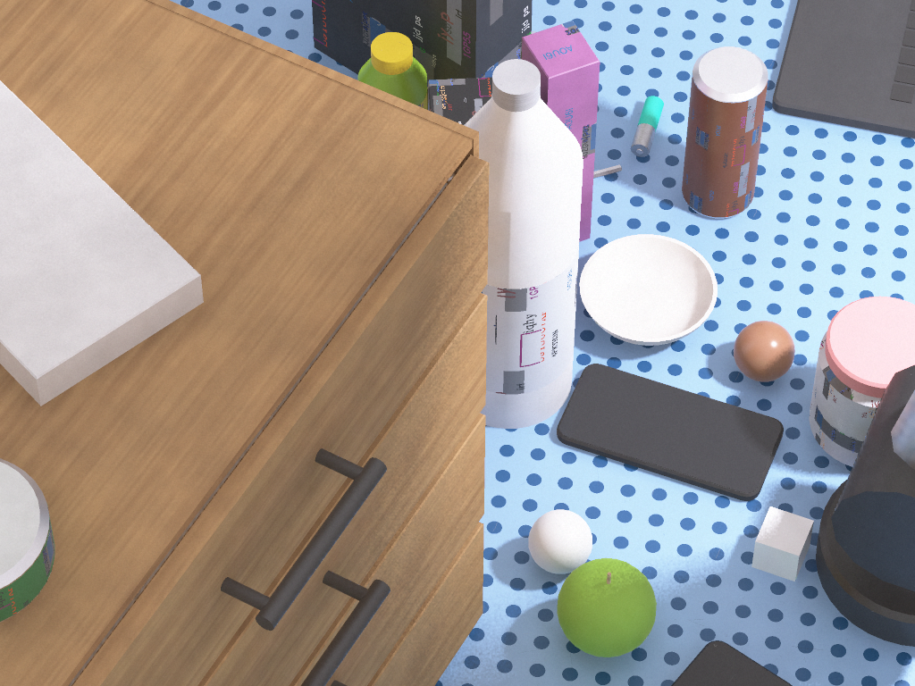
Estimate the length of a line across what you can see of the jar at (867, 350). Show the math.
Actual size ≈ 11.4 cm
Edges: (814, 438), (899, 299)
Size in pixels = √((899 - 814)² + (438 - 299)²) = 163 px
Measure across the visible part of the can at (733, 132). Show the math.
Actual size ≈ 5.3 cm
Edges: (687, 127), (761, 136)
Size in pixels = √((761 - 687)² + (136 - 127)²) = 75 px
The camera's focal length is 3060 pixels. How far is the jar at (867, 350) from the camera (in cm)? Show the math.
Distance from the camera = focal length × actual size / size in pixels = 3060 × 11.4 / 163 = 214.0 cm
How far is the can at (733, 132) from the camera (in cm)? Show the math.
Distance from the camera = focal length × actual size / size in pixels = 3060 × 5.3 / 75 = 216.2 cm
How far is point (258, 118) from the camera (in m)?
1.670
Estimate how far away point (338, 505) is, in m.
1.582
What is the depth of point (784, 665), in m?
2.005
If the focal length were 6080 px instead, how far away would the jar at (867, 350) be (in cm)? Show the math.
Distance from the camera = focal length × actual size / size in pixels = 6080 × 11.4 / 163 = 425.2 cm
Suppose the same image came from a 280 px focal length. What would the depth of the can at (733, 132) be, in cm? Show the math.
Distance from the camera = focal length × actual size / size in pixels = 280 × 5.3 / 75 = 19.8 cm
